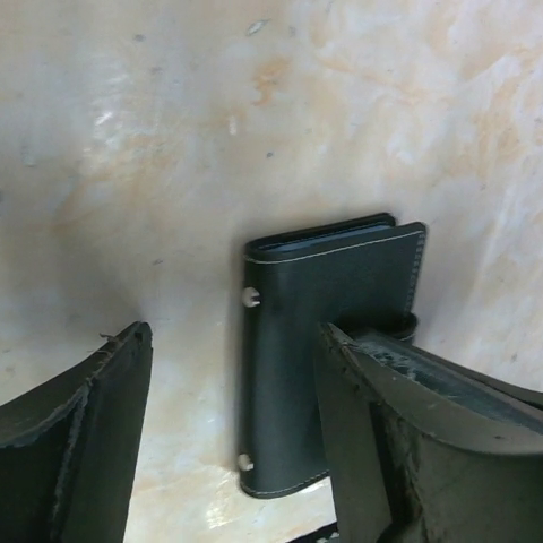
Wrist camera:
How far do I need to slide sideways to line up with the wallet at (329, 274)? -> right 35 millimetres
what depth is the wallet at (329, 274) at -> 169 millimetres
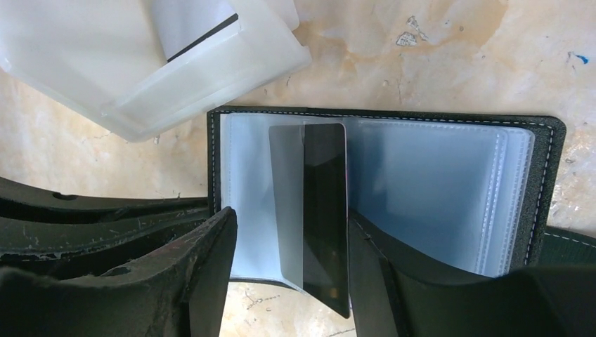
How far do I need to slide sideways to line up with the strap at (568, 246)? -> right 105 millimetres
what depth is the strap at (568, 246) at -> 112 millimetres
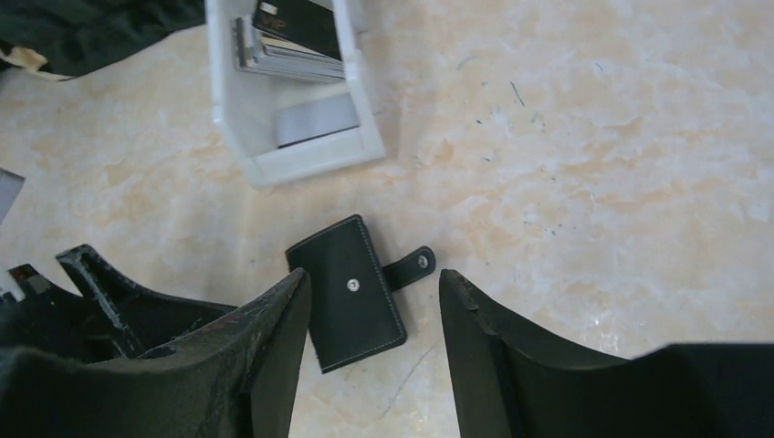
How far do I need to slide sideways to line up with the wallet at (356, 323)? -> left 19 millimetres
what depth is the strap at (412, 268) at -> 299 millimetres
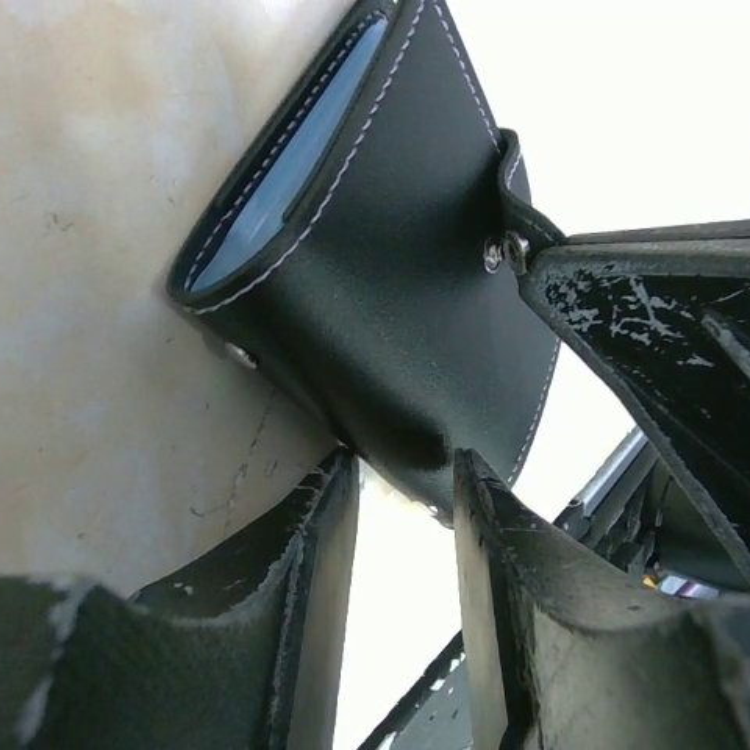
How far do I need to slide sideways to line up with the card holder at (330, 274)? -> left 11 millimetres
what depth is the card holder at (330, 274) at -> 111 millimetres
